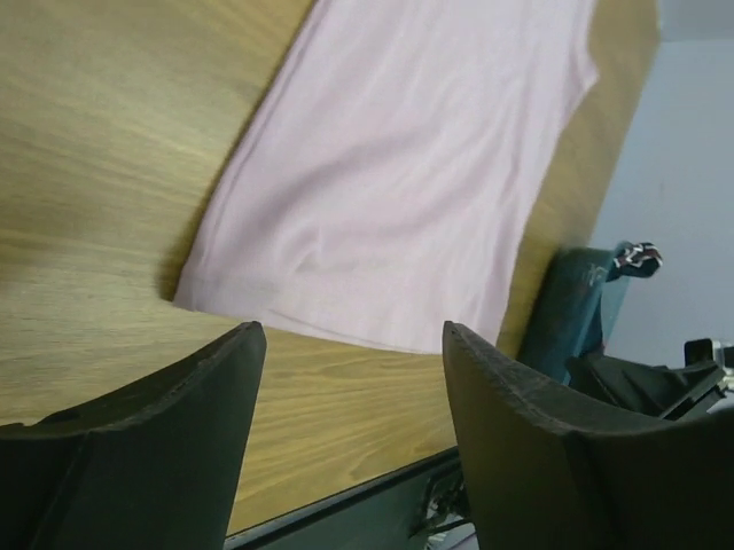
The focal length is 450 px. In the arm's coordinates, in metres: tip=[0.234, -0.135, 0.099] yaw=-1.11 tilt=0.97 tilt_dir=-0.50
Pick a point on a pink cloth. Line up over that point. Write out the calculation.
Pink cloth: pixel (365, 218)
Where the gripper would land: (198, 265)
Gap right in the picture: about 0.114 m
Gap up in the picture: about -0.001 m
Picture right, in the arm's axes = (cos(yaw), sin(yaw)) = (cos(-1.11), sin(-1.11)) = (0.445, -0.896)
Picture up, in the arm's axes = (-sin(yaw), cos(yaw)) = (0.896, 0.445)
Move = gap right * picture right + gap up * picture up = 0.114 * (0.445, -0.896) + (-0.001) * (0.896, 0.445) = (0.050, -0.103) m
New position = tip + move = (0.234, -0.135) + (0.050, -0.103) = (0.284, -0.238) m
Length of the move = sqrt(0.050^2 + (-0.103)^2) = 0.114 m
Already lined up (within 0.02 m)? 0.114 >= 0.02, so no
